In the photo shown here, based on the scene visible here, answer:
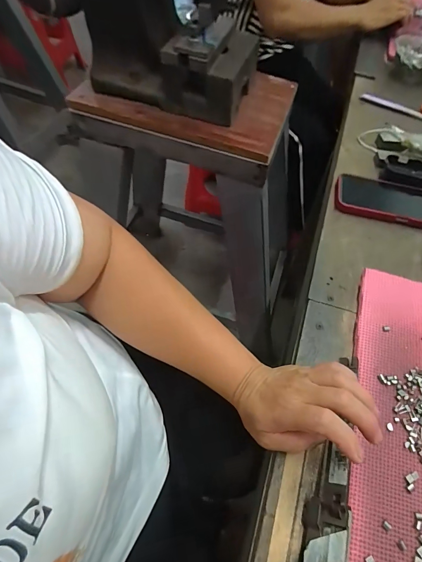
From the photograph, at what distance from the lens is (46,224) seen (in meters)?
0.224

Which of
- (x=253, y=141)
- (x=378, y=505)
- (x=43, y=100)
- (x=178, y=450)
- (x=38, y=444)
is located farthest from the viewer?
(x=43, y=100)

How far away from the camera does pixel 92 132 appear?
2.320 feet

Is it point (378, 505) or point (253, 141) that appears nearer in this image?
point (378, 505)

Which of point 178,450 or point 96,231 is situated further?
point 178,450

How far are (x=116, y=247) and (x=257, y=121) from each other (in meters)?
0.512

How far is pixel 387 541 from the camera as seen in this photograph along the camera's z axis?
0.214 metres

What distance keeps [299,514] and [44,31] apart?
8.145 feet

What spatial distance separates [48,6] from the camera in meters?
0.630

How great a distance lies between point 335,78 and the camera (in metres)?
1.588

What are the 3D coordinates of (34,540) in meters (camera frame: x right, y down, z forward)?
(-0.092, 0.136, 0.154)

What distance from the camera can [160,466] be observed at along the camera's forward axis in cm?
31.8

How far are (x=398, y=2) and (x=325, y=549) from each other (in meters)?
1.121

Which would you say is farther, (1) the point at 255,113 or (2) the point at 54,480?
(1) the point at 255,113

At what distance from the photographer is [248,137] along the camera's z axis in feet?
2.131

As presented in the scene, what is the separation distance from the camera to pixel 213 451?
1.185 feet

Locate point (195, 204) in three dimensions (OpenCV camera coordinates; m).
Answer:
(-0.053, -0.299, 1.385)

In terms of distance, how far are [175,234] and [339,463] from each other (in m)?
1.200

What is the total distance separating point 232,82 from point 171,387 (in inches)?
20.69

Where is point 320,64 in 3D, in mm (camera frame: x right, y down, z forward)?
(482, -900, 1471)

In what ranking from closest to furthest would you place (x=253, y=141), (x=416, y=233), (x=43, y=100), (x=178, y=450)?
1. (x=178, y=450)
2. (x=416, y=233)
3. (x=253, y=141)
4. (x=43, y=100)

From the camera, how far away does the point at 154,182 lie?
1.161m

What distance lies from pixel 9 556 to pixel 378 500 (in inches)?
10.46
